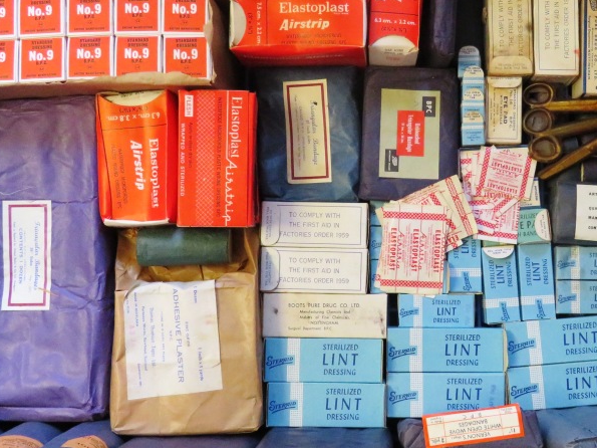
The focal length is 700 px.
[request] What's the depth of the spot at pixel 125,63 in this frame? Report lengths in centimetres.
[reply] 42.5
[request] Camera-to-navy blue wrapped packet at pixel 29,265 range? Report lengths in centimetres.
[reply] 45.1
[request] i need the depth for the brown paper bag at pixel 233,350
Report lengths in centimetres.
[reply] 44.5
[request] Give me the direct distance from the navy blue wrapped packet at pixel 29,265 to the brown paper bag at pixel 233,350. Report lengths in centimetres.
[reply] 14.2
